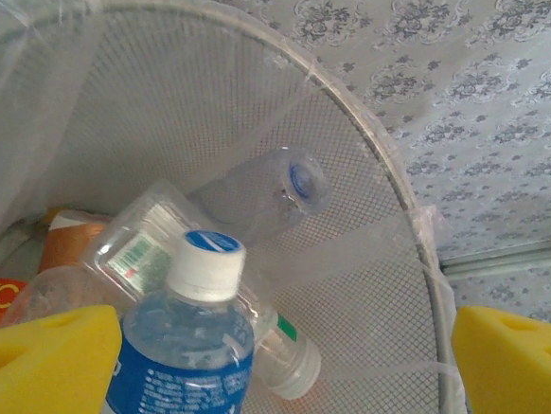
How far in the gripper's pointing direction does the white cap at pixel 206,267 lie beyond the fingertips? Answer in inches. Roughly 2.2 inches.
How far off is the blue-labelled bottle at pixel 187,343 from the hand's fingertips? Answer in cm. Something like 7.2 centimeters.
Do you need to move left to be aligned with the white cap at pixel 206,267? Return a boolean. True
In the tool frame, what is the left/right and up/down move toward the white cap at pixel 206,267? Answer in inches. You'd move 1.3 inches left and 1.0 inches down.
